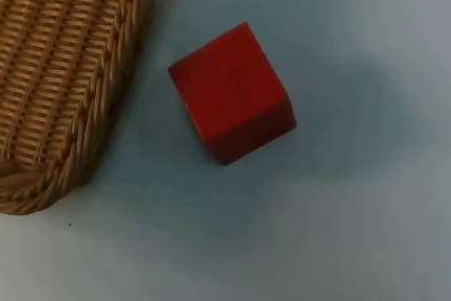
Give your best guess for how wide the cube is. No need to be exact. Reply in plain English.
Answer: Edge to edge, the cube spans 0.05 meters.
